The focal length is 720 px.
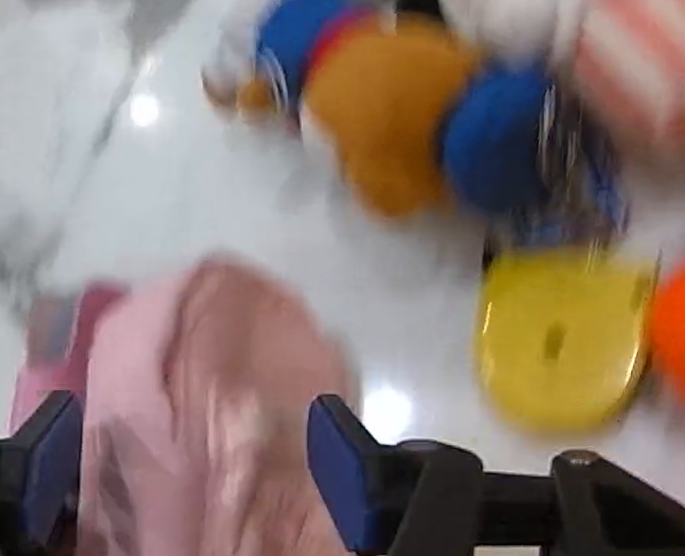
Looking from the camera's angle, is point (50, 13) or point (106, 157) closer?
point (106, 157)

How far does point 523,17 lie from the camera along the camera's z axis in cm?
20.0

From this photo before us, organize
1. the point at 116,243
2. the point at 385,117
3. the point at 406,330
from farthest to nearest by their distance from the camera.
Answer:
the point at 116,243
the point at 406,330
the point at 385,117

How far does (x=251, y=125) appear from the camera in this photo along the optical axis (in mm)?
295

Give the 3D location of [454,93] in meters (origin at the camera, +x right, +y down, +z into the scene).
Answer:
(0.033, -0.051, 0.202)

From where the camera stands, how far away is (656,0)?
18.6 centimetres

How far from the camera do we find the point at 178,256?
0.28 meters

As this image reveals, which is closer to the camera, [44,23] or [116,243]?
[116,243]

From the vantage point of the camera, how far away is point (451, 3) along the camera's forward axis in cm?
22.0

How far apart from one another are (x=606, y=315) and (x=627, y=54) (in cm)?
7.3

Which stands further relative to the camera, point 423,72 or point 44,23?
point 44,23

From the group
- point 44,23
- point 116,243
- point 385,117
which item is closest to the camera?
point 385,117

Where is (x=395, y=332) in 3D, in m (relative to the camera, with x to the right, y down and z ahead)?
(0.018, 0.018, 0.245)

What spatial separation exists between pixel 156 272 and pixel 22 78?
0.16 m

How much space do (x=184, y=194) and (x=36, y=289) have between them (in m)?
0.08

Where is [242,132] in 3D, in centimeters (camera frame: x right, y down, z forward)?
(-4.0, -6.0, 29.5)

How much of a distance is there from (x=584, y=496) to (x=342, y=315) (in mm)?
171

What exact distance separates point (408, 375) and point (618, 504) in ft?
0.50

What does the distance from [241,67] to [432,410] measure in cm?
13.5

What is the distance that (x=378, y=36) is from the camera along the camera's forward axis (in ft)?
0.72

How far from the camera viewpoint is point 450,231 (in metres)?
0.25

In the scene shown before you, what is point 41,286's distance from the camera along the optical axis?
30.4cm

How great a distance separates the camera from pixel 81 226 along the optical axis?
0.31 meters
